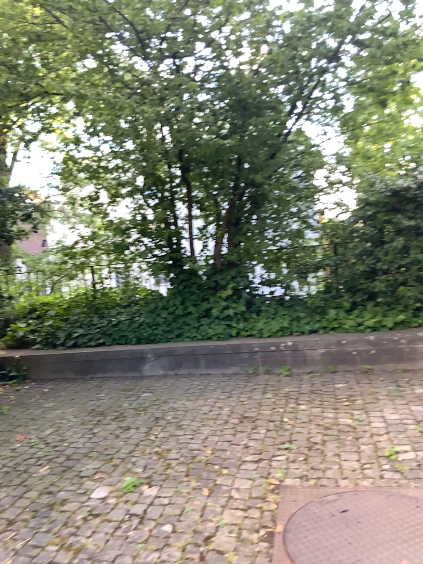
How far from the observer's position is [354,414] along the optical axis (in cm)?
351

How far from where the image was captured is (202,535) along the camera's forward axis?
2184 mm

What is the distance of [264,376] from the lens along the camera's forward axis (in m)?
4.70

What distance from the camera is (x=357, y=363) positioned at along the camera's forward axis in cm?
455

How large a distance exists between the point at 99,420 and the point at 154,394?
69 cm

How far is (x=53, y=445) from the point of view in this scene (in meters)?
3.34

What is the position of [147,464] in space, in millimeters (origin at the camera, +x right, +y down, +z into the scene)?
(-399, 1199, 2951)

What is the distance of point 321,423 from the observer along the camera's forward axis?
3.42 metres

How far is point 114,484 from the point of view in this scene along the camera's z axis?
8.90ft

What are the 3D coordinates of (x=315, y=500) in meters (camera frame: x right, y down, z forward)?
(0.54, 1.17, 2.42)

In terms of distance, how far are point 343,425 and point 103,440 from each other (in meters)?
1.74

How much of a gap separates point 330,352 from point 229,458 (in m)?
2.11

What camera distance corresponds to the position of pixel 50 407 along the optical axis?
4.19 metres

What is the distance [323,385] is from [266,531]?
2210mm

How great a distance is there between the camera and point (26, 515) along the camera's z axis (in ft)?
7.95

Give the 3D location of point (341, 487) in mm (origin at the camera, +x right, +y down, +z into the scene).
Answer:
(712, 1148, 2529)
